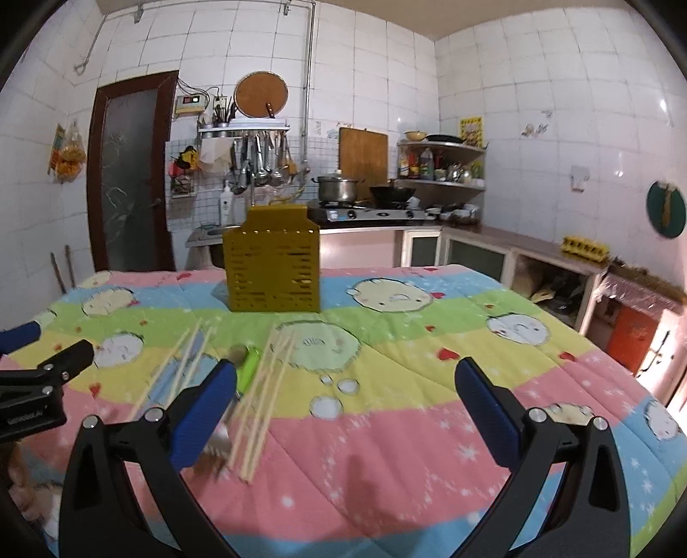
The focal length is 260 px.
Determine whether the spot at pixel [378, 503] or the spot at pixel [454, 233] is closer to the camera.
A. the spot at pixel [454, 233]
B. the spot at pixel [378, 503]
B
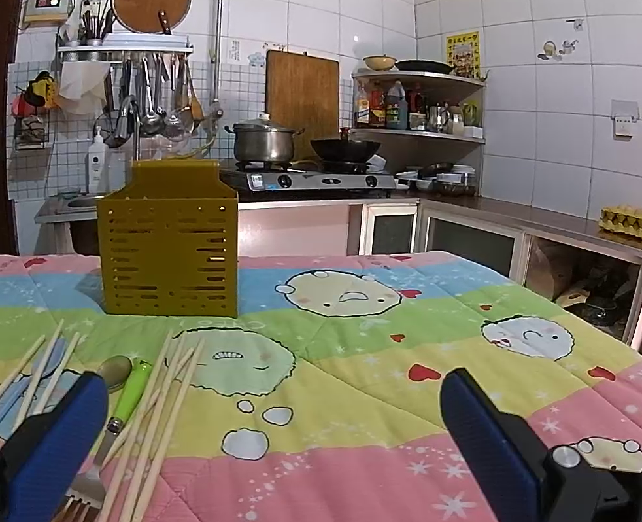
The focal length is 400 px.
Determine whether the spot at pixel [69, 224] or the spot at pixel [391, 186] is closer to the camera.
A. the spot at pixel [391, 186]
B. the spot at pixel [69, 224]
B
